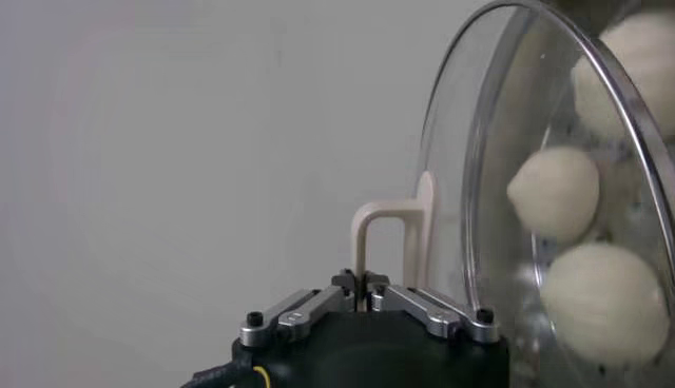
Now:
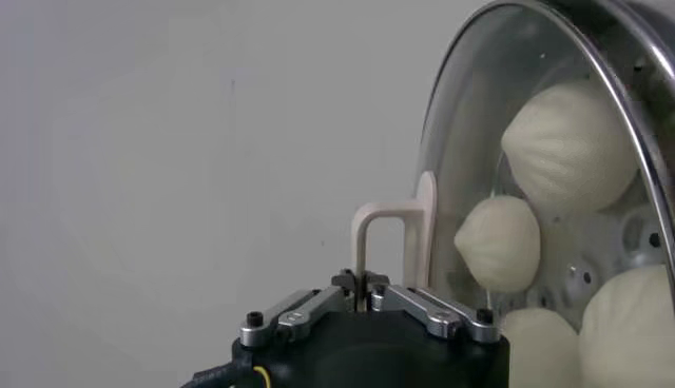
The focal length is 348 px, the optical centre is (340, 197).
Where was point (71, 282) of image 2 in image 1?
[118, 239]
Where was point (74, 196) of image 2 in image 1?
[125, 156]
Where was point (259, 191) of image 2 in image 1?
[302, 156]
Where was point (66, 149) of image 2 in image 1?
[121, 110]
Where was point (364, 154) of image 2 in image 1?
[404, 122]
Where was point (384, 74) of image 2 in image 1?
[427, 44]
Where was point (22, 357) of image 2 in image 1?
[71, 311]
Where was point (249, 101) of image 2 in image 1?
[295, 68]
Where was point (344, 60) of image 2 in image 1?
[388, 30]
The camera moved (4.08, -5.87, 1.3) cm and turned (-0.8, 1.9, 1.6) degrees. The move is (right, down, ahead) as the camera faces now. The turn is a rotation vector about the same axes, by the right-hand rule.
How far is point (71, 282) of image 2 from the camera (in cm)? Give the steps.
Same point in image 1: (118, 239)
Lens distortion: small
Without the rotation = (118, 239) rotated by (0.8, -1.9, -1.6) degrees = (103, 241)
Disparity in y = 241 - 282 = -41 px
Pixels from centre = 241 - 197 = 44 px
Depth = (focal length × move down - pixels from centre × move ahead) / disparity = (348 × (-5.87) - 44 × 1.3) / (-41) = (-2042.76 - 57.2) / (-41) = -2099.96 / (-41) = 51.2 cm
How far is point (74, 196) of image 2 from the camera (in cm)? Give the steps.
Same point in image 1: (125, 156)
Lens distortion: small
Without the rotation = (125, 156) rotated by (0.8, -1.9, -1.6) degrees = (107, 156)
Disparity in y = 156 - 196 = -40 px
Pixels from centre = 156 - 197 = -41 px
Depth = (focal length × move down - pixels from centre × move ahead) / disparity = (348 × (-5.87) - (-41) × 1.3) / (-40) = (-2042.76 - (-53.3)) / (-40) = -1989.46 / (-40) = 49.7 cm
